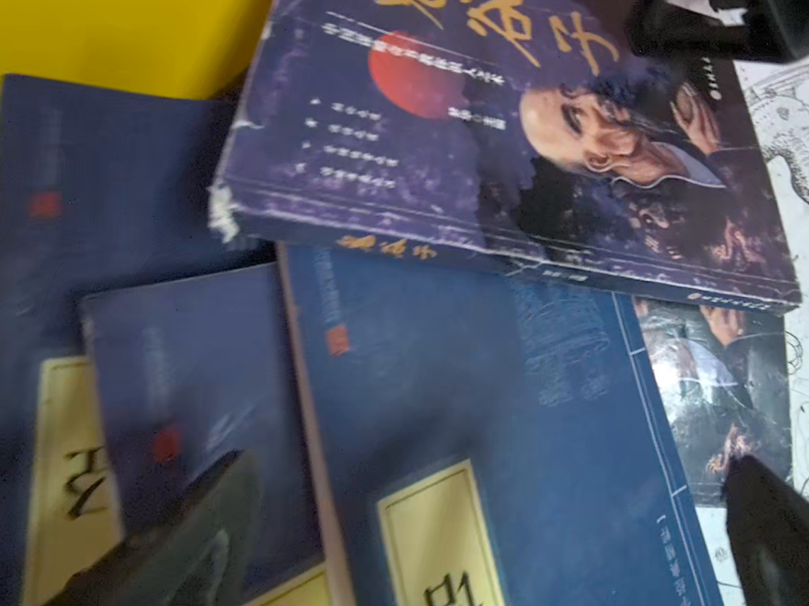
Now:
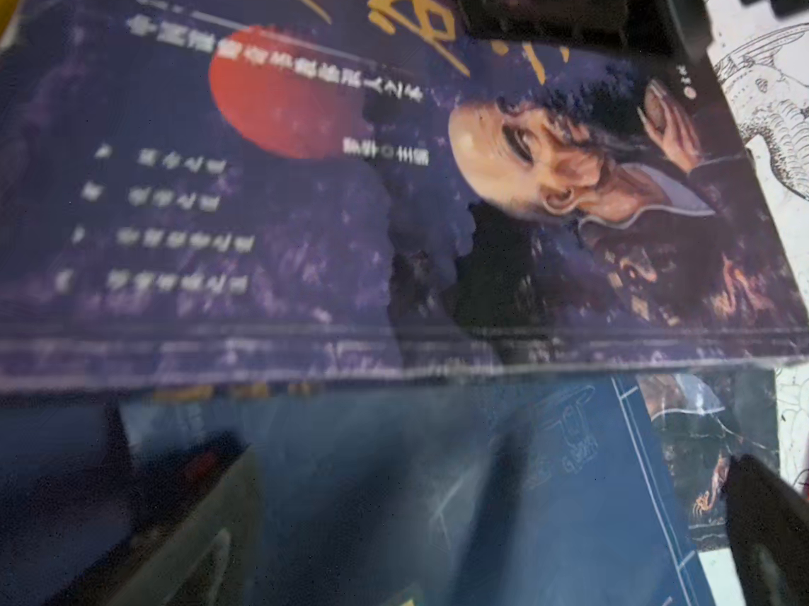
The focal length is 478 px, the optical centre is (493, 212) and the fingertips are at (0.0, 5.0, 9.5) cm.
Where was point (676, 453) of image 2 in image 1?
[690, 416]
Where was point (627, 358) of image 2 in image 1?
[638, 273]
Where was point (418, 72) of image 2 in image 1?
[502, 64]
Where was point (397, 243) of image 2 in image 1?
[482, 176]
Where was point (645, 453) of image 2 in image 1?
[649, 399]
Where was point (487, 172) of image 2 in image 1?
[545, 137]
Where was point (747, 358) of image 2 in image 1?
[736, 292]
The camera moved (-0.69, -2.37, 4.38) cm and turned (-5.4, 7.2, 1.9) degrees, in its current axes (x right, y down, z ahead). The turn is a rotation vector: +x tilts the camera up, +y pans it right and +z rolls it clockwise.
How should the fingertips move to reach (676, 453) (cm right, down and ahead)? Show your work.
Match in image 1: (690, 416)
Lens distortion: small
Without the rotation = (690, 416) rotated by (5.4, -7.2, -1.9) degrees = (623, 352)
Parallax in y = 352 - 453 = -101 px
Pixels from centre = 352 - 212 = 140 px
Depth = (focal length * move down - pixels from centre * move ahead) / parallax = (478 * (-2.37) - 140 * 4.38) / (-101) = (-1132.86 - 613.2) / (-101) = -1746.06 / (-101) = 17.3 cm
Right of the camera: about 6.6 cm
Down from the camera: about 8.2 cm
Offset = (right, down, depth) - fingertips = (6.6, 8.2, 17.3) - (0.0, 5.0, 9.5) = (6.6, 3.2, 7.8) cm
Between the fingers? no
